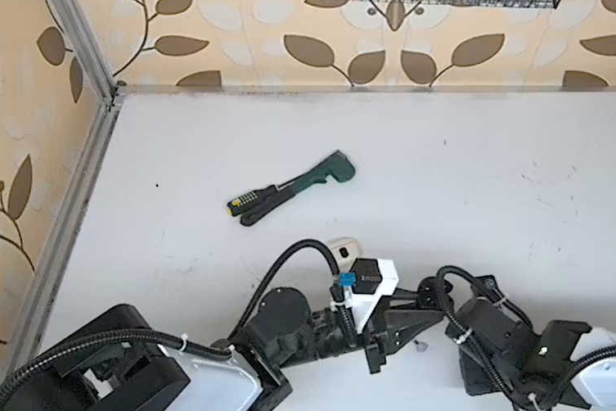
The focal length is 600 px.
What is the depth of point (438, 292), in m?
0.695
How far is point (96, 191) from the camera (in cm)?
109.0
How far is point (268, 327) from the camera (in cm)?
63.9
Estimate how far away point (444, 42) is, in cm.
117.8
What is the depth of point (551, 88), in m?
1.258
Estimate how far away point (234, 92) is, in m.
1.232
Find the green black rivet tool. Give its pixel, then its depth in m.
(338, 169), 1.086 m
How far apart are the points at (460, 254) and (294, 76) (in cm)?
50.6
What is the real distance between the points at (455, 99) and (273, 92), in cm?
36.9
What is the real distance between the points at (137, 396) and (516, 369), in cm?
40.4
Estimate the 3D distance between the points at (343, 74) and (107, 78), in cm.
48.6
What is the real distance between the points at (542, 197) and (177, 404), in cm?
75.2
